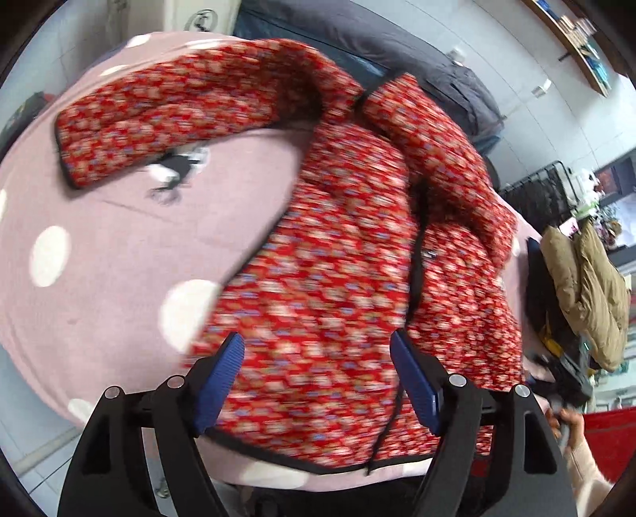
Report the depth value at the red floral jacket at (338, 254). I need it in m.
Approximately 0.221 metres
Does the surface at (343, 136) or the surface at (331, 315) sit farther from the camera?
The surface at (343, 136)
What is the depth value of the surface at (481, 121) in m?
Approximately 0.693 metres
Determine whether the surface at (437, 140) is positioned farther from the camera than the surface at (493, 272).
No
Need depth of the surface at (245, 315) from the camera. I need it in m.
Approximately 0.194 metres
